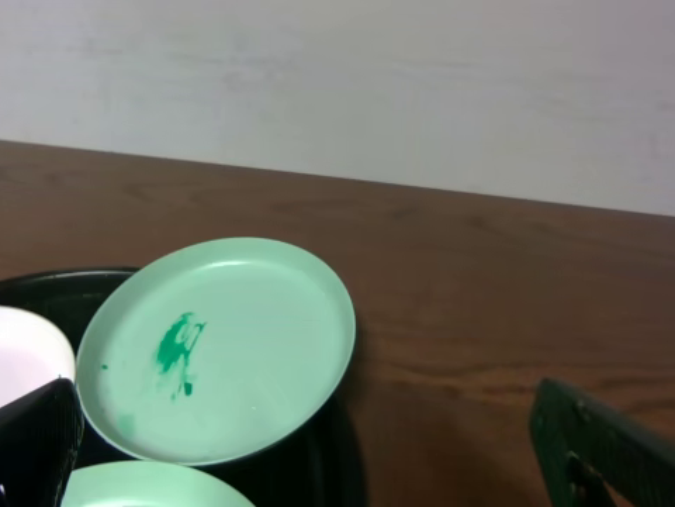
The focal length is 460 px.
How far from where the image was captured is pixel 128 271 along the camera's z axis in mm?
378

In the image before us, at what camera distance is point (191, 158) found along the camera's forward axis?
0.62 m

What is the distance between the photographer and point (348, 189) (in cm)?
57.7

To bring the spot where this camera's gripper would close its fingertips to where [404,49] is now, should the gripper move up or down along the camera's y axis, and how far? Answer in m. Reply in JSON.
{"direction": "up", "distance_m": 0.260}

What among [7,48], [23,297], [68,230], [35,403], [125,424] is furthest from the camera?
[7,48]

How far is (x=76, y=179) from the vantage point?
1.830ft

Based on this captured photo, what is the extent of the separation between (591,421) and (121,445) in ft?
0.80

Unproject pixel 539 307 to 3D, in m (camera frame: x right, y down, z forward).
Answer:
(0.172, 0.046, 0.406)

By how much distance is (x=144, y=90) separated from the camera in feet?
1.90

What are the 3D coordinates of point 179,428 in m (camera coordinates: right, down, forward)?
(-0.094, 0.104, 0.264)

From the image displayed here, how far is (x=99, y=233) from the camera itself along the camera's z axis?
17.94 inches

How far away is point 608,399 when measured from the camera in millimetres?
326

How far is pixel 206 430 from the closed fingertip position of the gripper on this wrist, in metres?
0.20

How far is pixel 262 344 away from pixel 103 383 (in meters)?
0.11

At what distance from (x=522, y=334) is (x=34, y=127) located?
69.7 centimetres

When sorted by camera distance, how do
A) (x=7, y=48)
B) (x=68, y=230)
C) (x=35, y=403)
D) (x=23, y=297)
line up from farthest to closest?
(x=7, y=48) > (x=68, y=230) > (x=23, y=297) > (x=35, y=403)

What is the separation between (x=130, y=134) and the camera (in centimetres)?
61.8

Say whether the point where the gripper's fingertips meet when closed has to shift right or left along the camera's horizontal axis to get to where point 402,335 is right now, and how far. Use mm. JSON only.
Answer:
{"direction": "right", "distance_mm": 59}

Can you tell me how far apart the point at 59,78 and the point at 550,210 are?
660mm

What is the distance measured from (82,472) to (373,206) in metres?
0.40

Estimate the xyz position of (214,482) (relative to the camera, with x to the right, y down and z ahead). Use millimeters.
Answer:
(-61, 113, 221)

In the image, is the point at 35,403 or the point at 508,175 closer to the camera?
the point at 35,403

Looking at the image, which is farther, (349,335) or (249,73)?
(249,73)

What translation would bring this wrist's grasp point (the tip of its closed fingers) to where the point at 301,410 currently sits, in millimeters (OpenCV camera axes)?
(-13, 59, 176)

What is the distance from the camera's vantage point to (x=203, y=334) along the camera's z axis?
0.32m

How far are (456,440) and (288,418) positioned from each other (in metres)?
0.10

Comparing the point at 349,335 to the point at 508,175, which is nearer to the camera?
the point at 349,335
